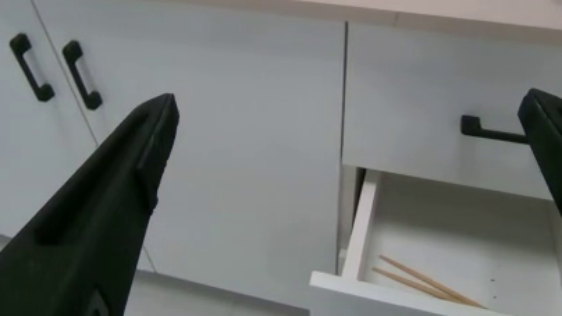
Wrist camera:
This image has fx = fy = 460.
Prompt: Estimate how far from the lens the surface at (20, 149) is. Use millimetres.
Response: Its depth is about 813 mm.

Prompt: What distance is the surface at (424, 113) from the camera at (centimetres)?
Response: The camera is 51.1 cm from the surface at (424, 113).

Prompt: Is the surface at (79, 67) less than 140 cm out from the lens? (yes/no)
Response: Yes.

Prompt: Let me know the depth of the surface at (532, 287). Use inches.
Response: 25.7 in, roughly.

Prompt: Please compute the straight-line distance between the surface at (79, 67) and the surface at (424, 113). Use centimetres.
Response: Around 45.6 cm, point to point.

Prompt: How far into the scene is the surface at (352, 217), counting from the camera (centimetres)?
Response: Approximately 68.4 cm.

